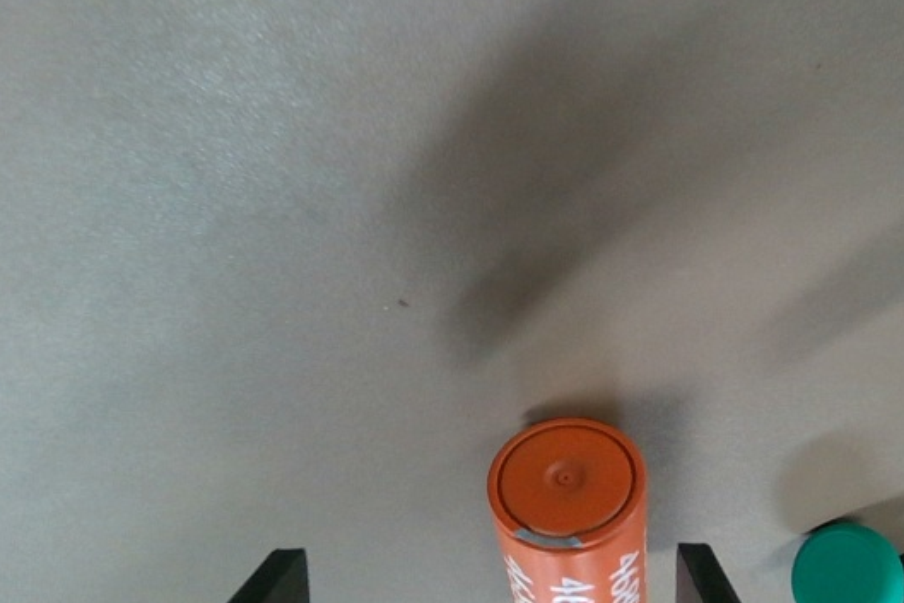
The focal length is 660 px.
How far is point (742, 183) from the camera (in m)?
0.154
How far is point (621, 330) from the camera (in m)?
0.182
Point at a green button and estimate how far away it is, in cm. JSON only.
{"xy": [848, 581], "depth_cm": 21.9}
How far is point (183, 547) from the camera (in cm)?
25.0
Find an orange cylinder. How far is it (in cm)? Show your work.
Position in the image: (568, 479)
Edges: (501, 549), (645, 549)
Size in the image = 645 - 501 = 144 px
Real size ~ 4.1 cm
Distance from the camera = focal length * real size / size in the image = 660 * 4.1 / 144 = 18.8 cm
